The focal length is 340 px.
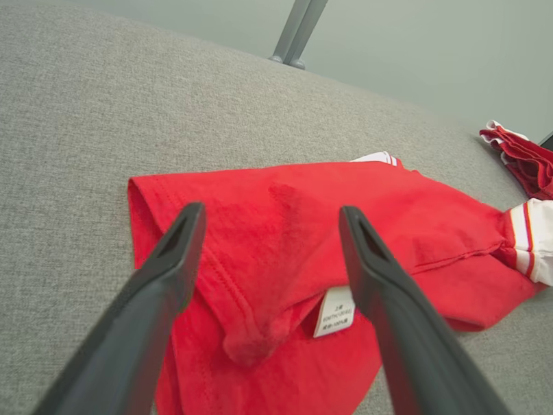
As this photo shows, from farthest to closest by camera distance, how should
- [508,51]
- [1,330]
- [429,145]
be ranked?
[508,51], [429,145], [1,330]

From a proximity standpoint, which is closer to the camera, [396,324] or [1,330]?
[396,324]

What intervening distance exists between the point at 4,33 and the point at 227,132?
0.620 ft

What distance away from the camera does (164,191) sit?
0.642ft

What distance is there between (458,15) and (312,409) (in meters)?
0.852

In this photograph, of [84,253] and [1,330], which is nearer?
[1,330]

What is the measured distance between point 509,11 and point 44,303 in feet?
3.234

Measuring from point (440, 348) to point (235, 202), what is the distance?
152 mm

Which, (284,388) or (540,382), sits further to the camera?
(540,382)

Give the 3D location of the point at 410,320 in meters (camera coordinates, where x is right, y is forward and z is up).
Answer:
(0.027, 0.069, -0.023)

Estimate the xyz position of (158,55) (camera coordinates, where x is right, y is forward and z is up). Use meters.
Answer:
(-0.109, 0.300, 0.141)

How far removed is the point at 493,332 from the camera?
25.8 centimetres

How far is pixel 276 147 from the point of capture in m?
0.277

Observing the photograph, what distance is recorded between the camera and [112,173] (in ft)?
0.652

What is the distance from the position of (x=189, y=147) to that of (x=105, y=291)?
116 mm

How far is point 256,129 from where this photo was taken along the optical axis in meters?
0.282

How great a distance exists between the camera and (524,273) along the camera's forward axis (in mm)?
273

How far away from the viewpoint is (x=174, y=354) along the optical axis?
0.153 m

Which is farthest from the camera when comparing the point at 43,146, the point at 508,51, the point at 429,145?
the point at 508,51

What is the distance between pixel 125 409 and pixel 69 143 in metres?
0.191

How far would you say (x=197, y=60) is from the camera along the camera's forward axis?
1.066 feet

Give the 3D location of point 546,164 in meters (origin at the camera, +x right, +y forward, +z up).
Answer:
(0.337, 0.421, 0.054)

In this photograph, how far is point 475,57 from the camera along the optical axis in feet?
2.673
